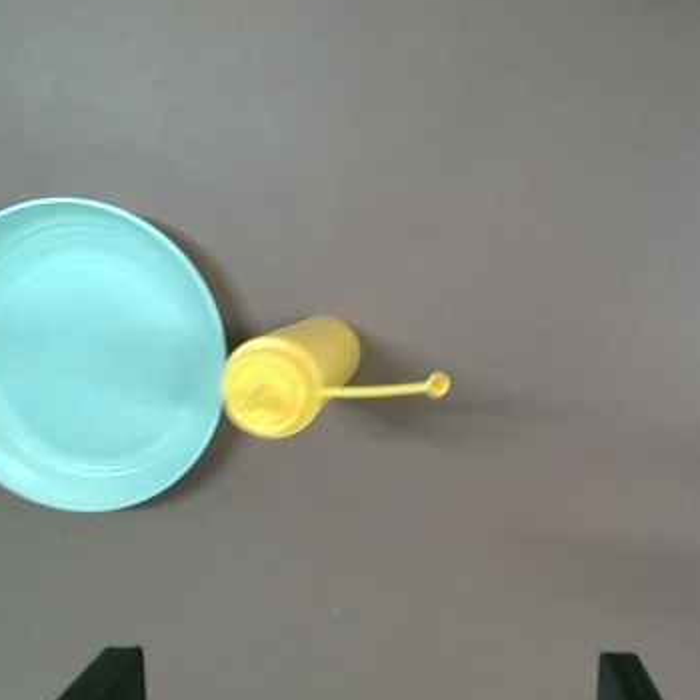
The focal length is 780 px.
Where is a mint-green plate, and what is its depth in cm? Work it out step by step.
Location: (71, 325)
Endpoints: (74, 199), (74, 509)
Size in pixels = 509 - 199 = 310 px
Real size ~ 19.8 cm
Distance from the camera = focal length * real size / size in pixels = 780 * 19.8 / 310 = 49.8 cm
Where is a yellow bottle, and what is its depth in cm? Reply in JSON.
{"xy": [285, 375], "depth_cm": 34.6}
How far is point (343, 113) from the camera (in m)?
0.47
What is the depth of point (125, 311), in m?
0.50
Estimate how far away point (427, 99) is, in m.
0.47
